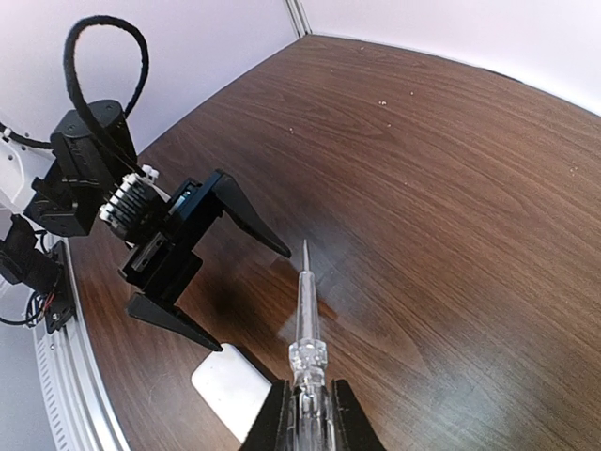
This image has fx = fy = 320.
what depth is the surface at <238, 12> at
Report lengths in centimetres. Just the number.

60.8

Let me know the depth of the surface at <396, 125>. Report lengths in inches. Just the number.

15.6

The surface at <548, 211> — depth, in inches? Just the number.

10.2

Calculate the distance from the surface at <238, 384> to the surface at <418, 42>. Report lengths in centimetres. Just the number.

61.6

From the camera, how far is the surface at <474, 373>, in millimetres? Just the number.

207

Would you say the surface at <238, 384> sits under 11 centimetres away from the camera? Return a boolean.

false

